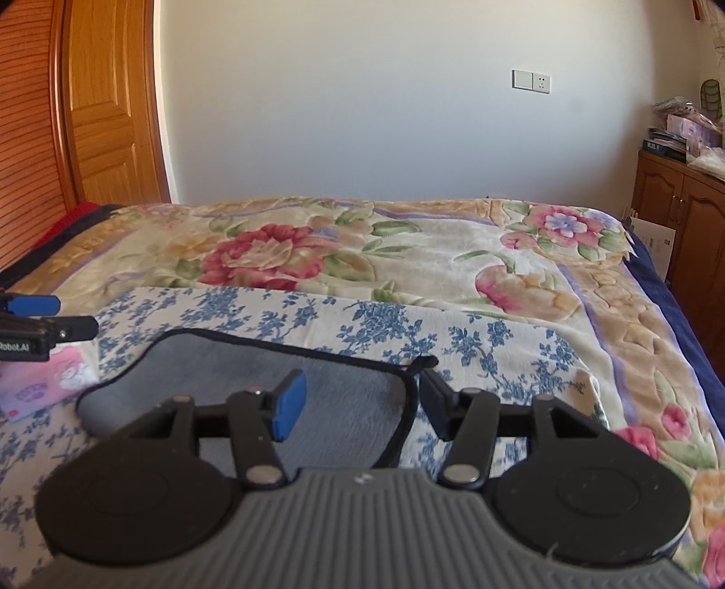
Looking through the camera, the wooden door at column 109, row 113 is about 110.6 cm away.
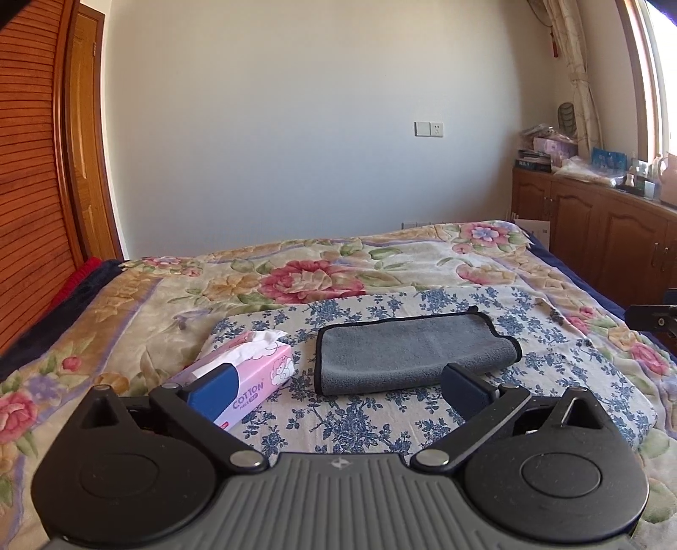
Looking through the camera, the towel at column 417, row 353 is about 45.0 cm away.
